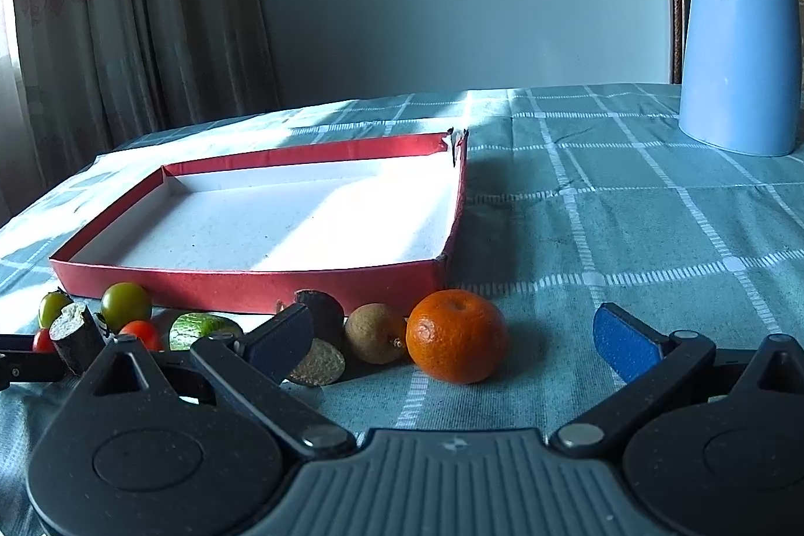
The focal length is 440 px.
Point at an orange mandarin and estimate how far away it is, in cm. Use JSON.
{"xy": [456, 335], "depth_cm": 16.8}
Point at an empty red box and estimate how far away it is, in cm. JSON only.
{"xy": [254, 277], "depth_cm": 21.0}
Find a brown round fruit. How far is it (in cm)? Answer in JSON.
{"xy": [374, 330], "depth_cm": 18.4}
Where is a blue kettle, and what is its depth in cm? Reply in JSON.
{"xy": [740, 45], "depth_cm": 34.4}
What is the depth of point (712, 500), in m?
0.038
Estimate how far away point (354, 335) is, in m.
0.184
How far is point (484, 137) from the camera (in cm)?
45.6
